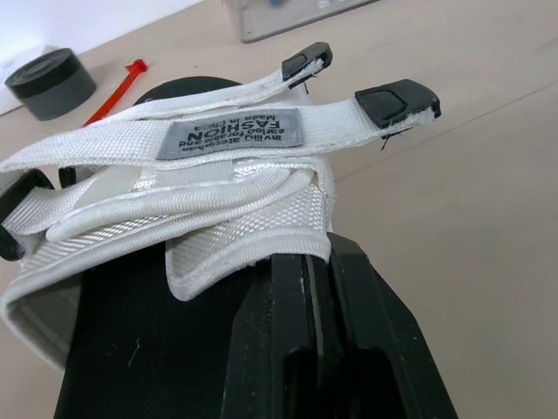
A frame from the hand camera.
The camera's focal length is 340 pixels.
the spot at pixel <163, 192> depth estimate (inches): 3.7
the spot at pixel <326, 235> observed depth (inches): 3.2
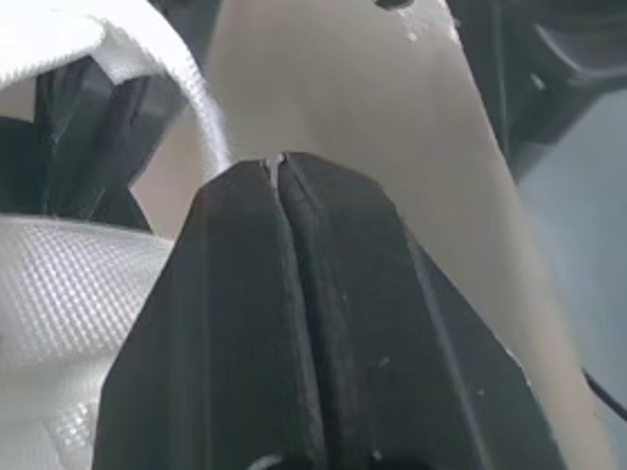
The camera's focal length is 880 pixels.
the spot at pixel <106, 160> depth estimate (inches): 6.9
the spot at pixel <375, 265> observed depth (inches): 2.8
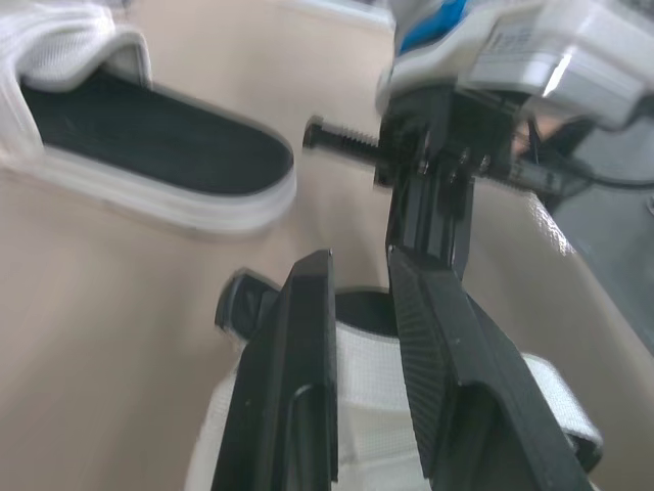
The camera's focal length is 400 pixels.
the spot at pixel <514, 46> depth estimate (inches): 4.5
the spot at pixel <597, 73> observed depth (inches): 4.1
